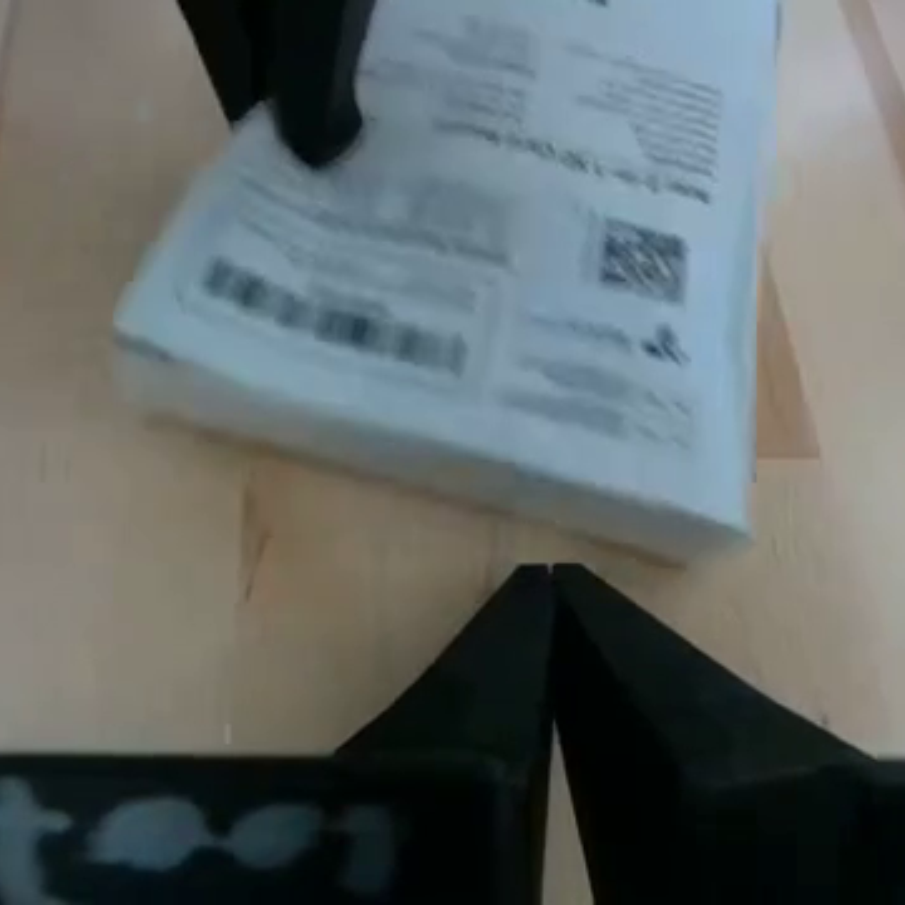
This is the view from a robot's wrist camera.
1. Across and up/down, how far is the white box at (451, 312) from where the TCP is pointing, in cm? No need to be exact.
Translate 1 centimeter to the left and 3 centimeters up.
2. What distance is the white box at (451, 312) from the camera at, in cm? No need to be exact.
It's about 12 centimeters away.
